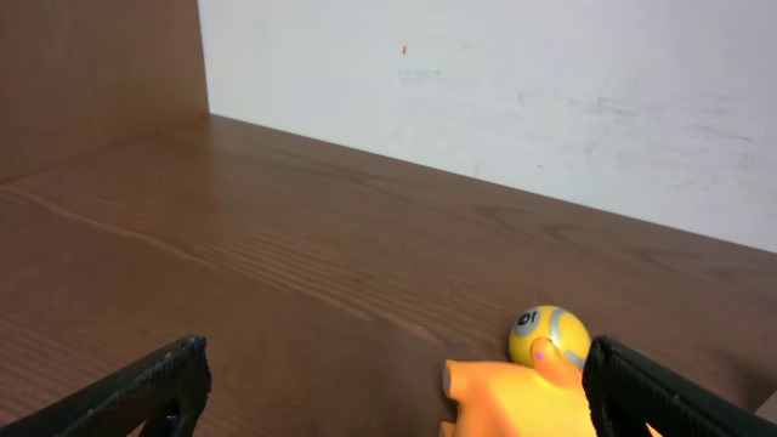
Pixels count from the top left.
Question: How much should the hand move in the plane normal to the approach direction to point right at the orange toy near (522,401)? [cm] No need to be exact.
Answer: Right 7 cm and down 11 cm.

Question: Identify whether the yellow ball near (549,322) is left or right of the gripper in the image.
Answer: Right.

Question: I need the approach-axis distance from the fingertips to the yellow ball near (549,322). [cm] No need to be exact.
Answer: Around 15 cm.

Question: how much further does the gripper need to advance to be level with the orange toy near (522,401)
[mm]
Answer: Around 77 mm.

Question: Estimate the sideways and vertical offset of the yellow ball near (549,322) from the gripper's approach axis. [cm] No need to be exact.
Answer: Right 11 cm and down 12 cm.

